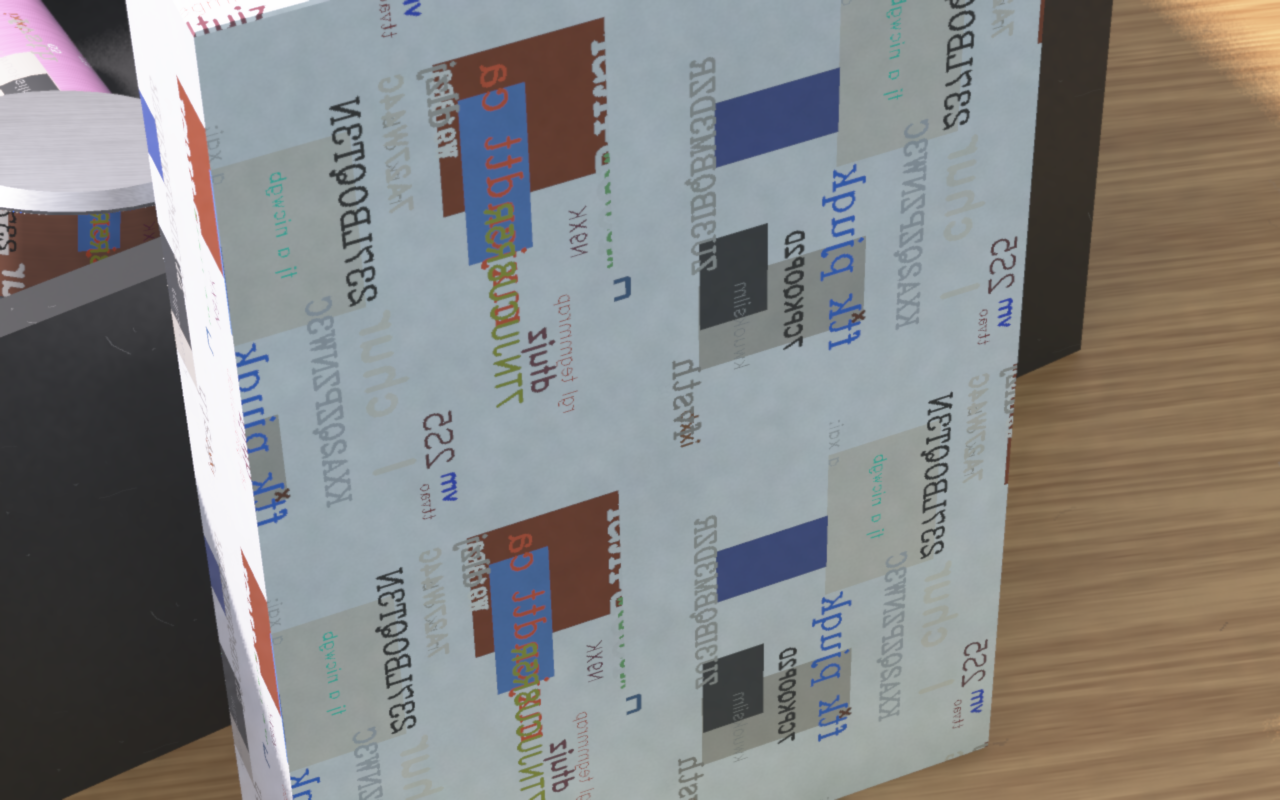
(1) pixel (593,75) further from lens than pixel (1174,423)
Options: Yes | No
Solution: No
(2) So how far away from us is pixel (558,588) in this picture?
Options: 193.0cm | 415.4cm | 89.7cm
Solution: 89.7cm
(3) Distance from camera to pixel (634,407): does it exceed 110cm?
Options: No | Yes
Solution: No
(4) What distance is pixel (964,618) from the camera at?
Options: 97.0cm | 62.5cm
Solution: 97.0cm
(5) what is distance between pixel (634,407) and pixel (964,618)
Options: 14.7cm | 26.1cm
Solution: 14.7cm
